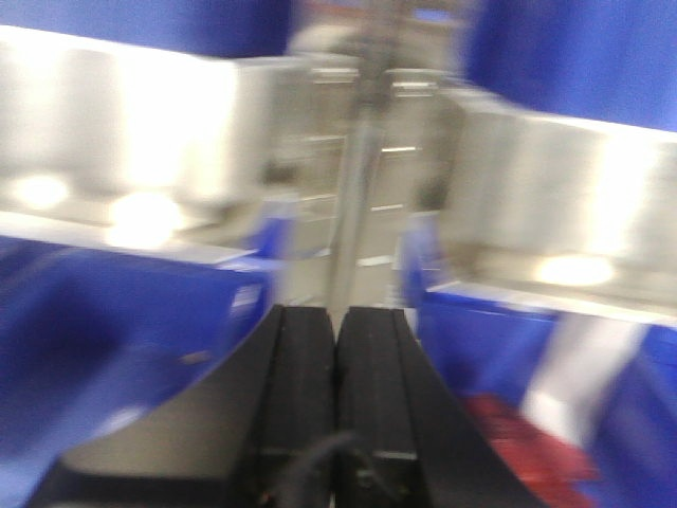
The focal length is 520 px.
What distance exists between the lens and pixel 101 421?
82.8cm

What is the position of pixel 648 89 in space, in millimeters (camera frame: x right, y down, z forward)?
(203, -89, 330)

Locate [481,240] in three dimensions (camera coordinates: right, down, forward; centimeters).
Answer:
(7.8, 0.5, 26.2)

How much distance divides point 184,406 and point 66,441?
855mm

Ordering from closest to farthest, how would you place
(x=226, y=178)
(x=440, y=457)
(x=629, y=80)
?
(x=440, y=457) → (x=226, y=178) → (x=629, y=80)

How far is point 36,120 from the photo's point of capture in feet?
0.946

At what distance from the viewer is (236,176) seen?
0.855 feet

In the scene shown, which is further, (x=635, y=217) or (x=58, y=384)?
(x=58, y=384)

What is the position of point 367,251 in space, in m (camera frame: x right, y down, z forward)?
(0.037, 0.018, 0.468)

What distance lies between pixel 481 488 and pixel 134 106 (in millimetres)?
227

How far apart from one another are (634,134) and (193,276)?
29.77 inches

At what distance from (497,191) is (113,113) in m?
0.186

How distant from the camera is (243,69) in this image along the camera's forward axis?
10.01 inches

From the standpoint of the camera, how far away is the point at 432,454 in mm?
71

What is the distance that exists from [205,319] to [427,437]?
0.885 metres

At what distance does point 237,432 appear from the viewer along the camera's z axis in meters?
0.069

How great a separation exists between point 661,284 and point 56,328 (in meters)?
0.908

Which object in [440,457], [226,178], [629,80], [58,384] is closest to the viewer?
[440,457]

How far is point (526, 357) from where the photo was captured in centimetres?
92.9

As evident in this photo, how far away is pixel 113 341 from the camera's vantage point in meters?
0.935

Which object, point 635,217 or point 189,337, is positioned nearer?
point 635,217

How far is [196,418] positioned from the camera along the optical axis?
0.073m

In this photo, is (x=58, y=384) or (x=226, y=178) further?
(x=58, y=384)
